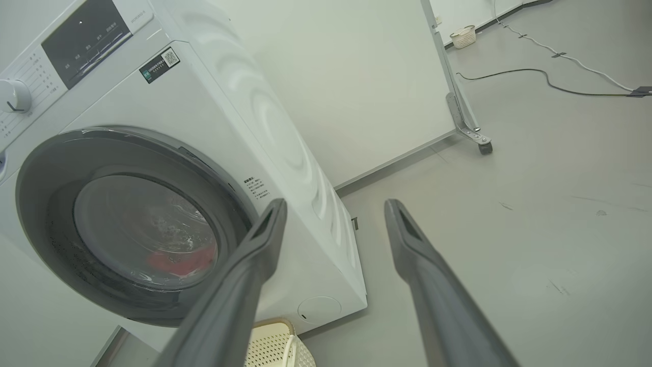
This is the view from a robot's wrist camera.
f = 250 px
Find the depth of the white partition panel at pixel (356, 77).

In camera coordinates, the white partition panel at pixel (356, 77) has a depth of 0.872 meters.

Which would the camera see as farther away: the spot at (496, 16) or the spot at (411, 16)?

In this photo, of the spot at (496, 16) and the spot at (411, 16), the more distant one is the spot at (496, 16).

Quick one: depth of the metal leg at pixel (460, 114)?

From the viewpoint of this photo, the metal leg at pixel (460, 114) is 0.940 meters away.

